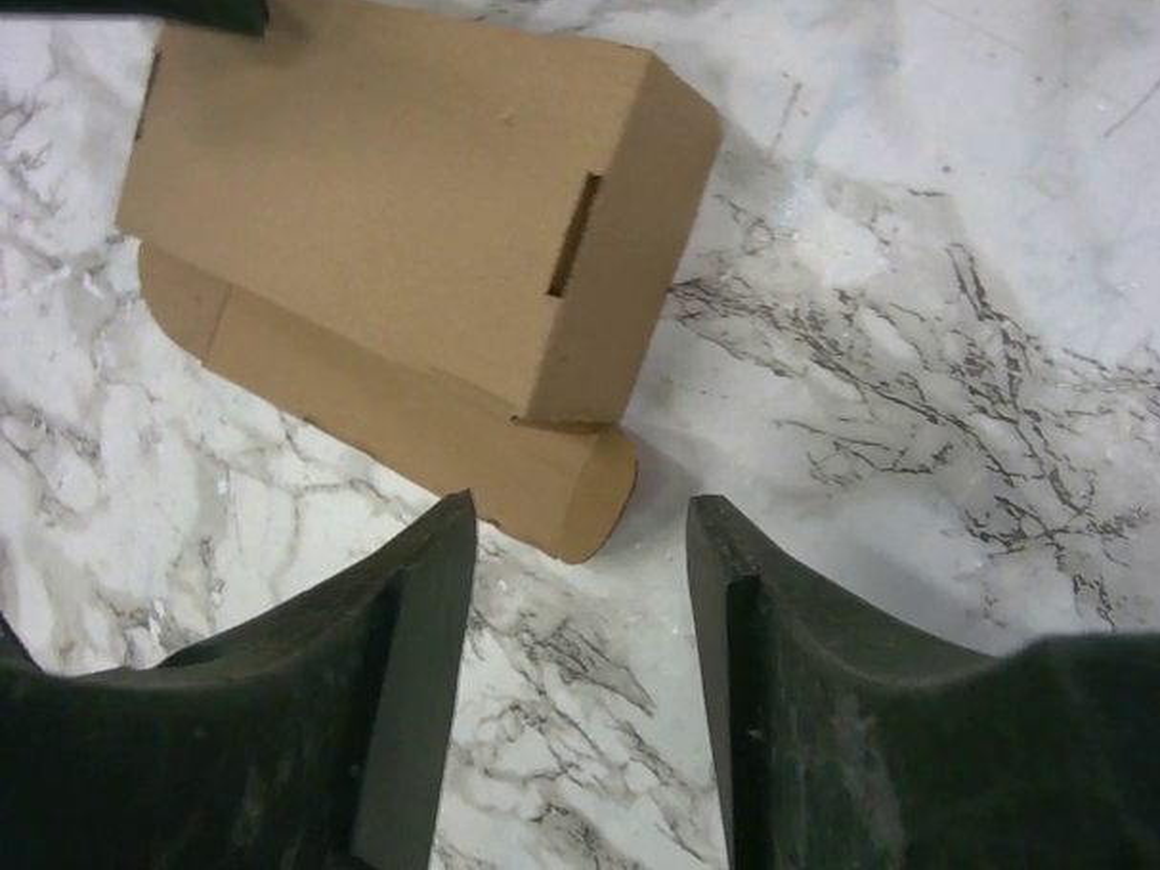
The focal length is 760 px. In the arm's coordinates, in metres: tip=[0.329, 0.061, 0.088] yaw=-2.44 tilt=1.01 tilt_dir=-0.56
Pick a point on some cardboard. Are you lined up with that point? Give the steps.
Cardboard: at (465, 195)
Going straight down, the gripper lands at: (702, 490)
Error right in the image ≈ -0.042 m
Error up in the image ≈ 0.076 m
Image right, in the arm's axes = (cos(yaw), sin(yaw)) = (cos(-2.44), sin(-2.44)) = (-0.764, -0.645)
Image up, in the arm's axes = (-sin(yaw), cos(yaw)) = (0.645, -0.764)
Move = error right * image right + error up * image up = -0.042 * (-0.764, -0.645) + 0.076 * (0.645, -0.764) = (0.081, -0.031) m
Target = tip + move = (0.329, 0.061) + (0.081, -0.031) = (0.410, 0.030) m
Length of the move = sqrt(0.081^2 + (-0.031)^2) = 0.087 m
Lined up (within 0.02 m)? 0.087 >= 0.02, so no
